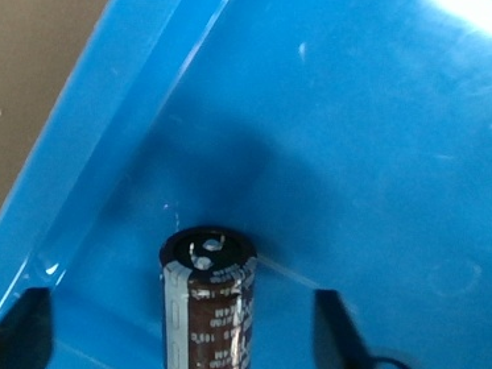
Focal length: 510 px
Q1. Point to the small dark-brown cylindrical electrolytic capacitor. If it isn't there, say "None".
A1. 210,309

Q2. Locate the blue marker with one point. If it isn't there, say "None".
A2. None

